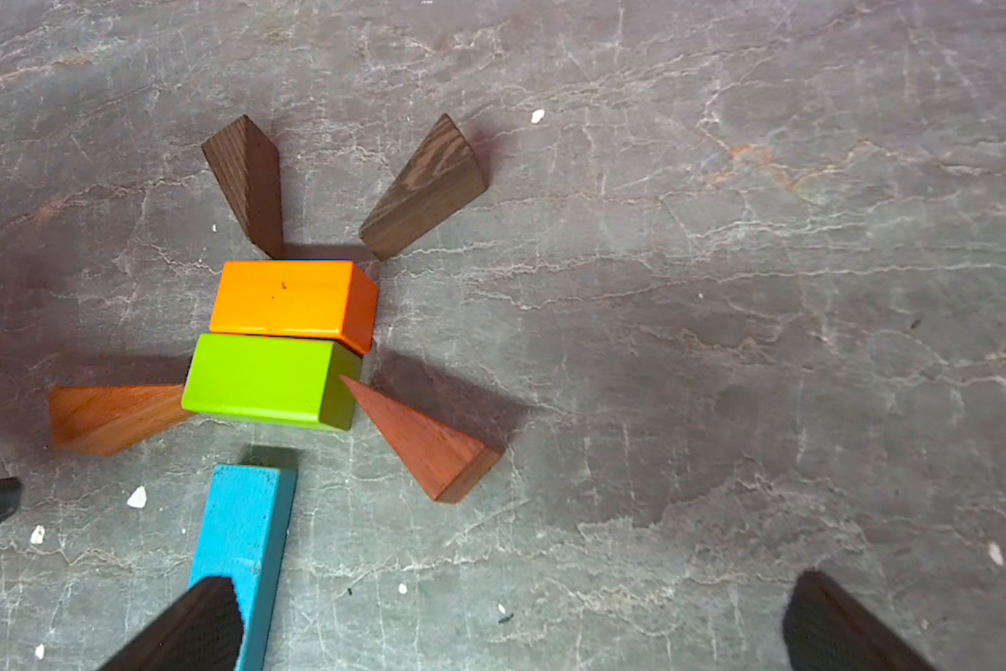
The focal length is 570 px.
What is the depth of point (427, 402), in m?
0.241
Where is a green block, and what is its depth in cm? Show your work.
Pixel: (254, 378)
Endpoints: (190, 369), (346, 387)
Apparent size = √((346 - 190)² + (387 - 369)²) = 157 px
True size ≈ 6.5 cm
Depth = focal length · true size / apparent size = 570 · 6.5 / 157 = 23.6 cm
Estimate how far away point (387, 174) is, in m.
0.284
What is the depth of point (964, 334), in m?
0.213
